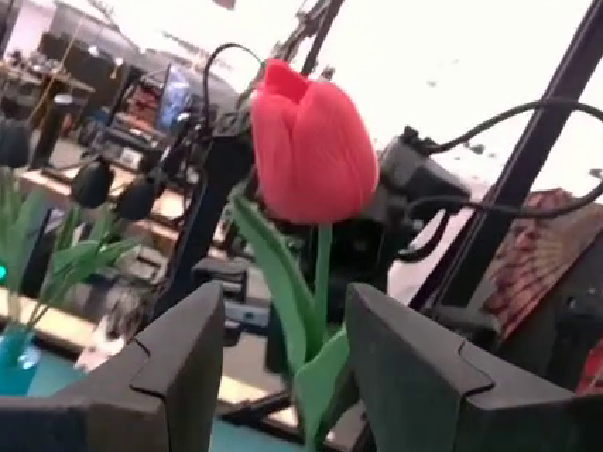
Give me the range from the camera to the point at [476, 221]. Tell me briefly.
Somewhere near 66.6 cm.
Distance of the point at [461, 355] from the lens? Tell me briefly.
That's 7.3 cm.
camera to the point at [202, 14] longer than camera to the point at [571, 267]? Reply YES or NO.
YES
